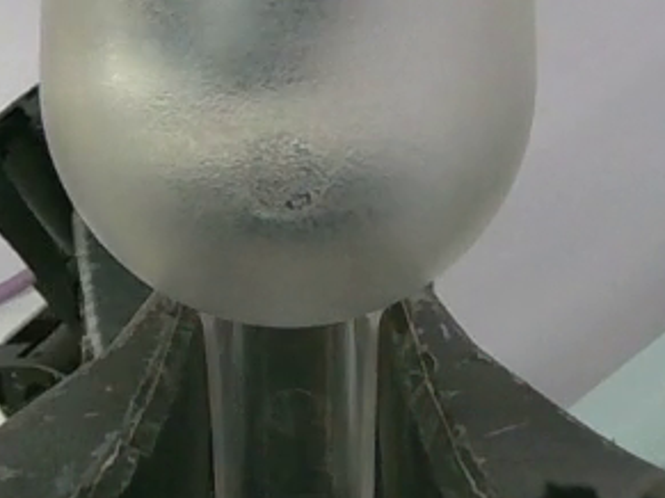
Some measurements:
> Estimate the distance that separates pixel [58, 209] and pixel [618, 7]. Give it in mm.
Somewhere around 742 millimetres.
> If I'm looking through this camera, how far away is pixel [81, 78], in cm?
10.2 centimetres or so.
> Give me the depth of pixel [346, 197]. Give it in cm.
It's 9.9 centimetres away.
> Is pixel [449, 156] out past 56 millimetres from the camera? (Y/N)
Y
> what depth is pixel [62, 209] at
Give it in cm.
Maybe 28.8 centimetres.
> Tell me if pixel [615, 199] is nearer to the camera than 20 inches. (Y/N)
N
